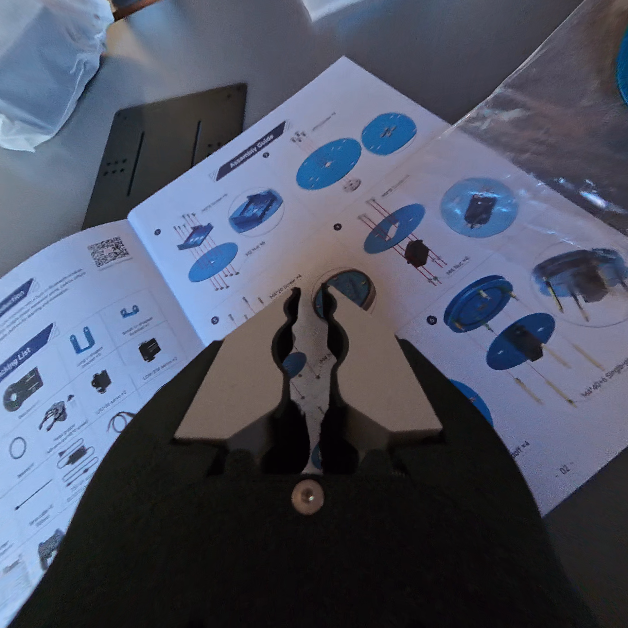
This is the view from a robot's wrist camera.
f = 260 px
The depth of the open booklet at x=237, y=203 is 19 centimeters.
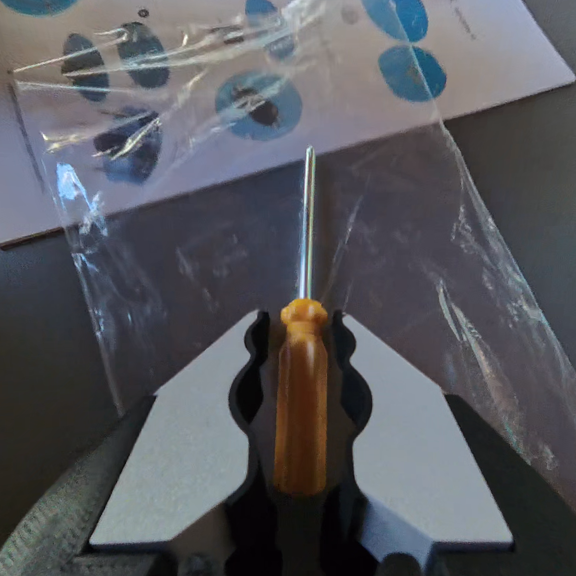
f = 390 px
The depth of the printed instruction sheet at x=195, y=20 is 22 centimeters.
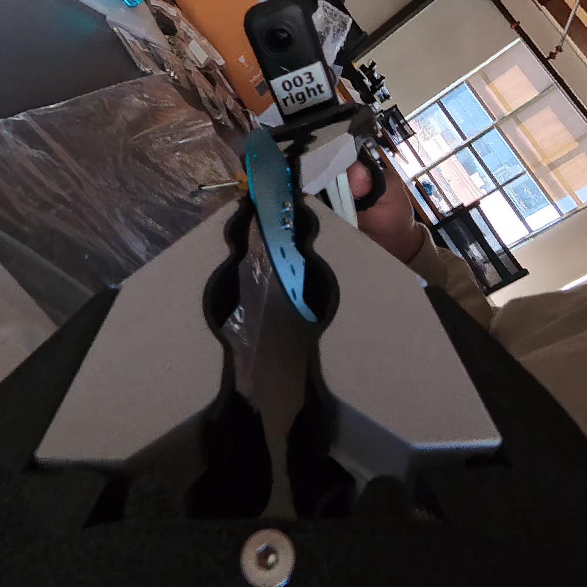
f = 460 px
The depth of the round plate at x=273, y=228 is 15 centimeters.
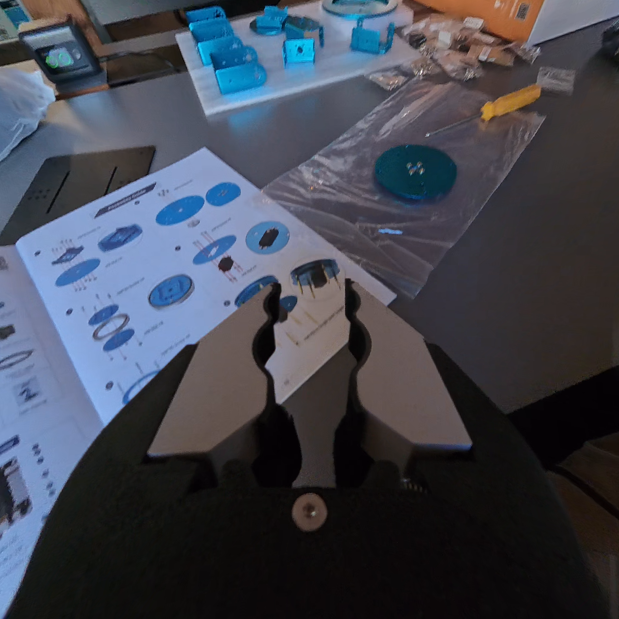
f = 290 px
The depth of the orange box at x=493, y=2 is 41 centimeters.
